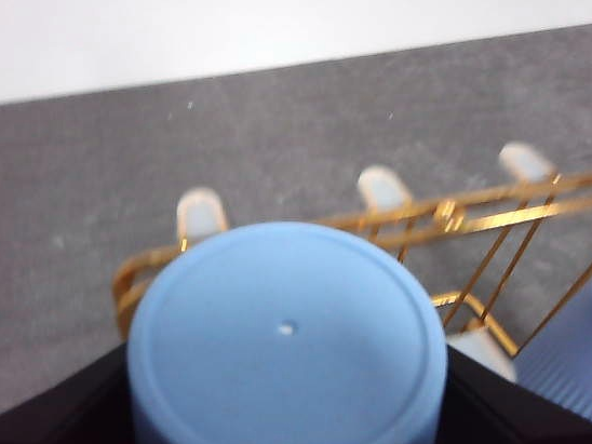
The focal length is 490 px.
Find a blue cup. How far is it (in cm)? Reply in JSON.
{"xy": [288, 348], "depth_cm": 8.7}
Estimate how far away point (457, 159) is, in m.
0.481
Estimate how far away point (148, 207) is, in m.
0.413
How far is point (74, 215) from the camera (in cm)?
40.3
